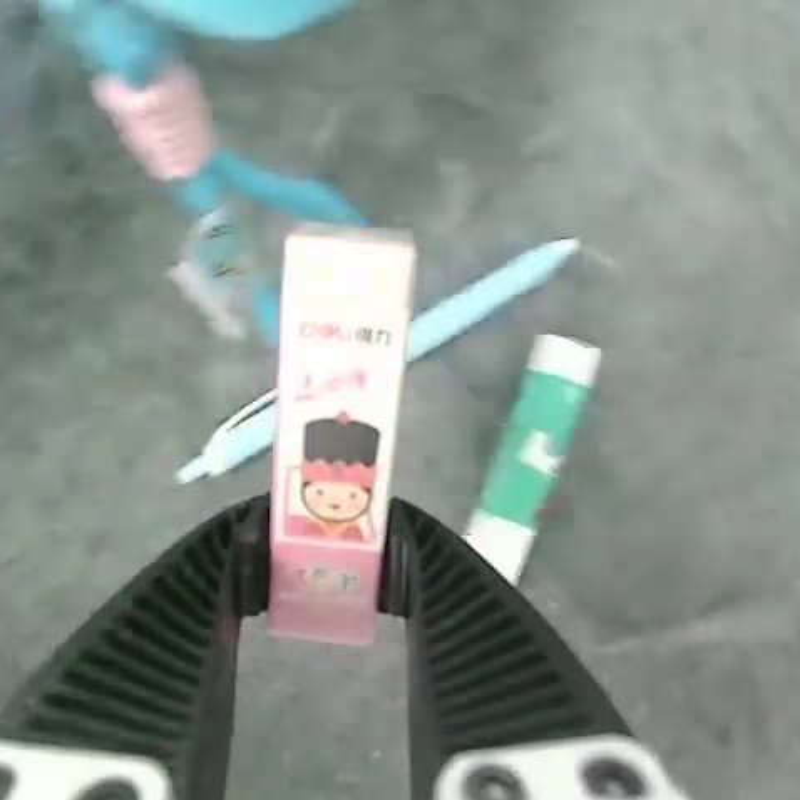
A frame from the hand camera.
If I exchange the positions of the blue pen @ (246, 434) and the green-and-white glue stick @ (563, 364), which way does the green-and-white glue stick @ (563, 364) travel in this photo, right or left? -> left
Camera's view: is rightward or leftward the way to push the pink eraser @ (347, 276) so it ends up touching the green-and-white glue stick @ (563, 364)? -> rightward
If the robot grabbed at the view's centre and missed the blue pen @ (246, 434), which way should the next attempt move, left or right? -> left
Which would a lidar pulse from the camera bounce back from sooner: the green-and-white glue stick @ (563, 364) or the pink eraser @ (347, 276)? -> the pink eraser
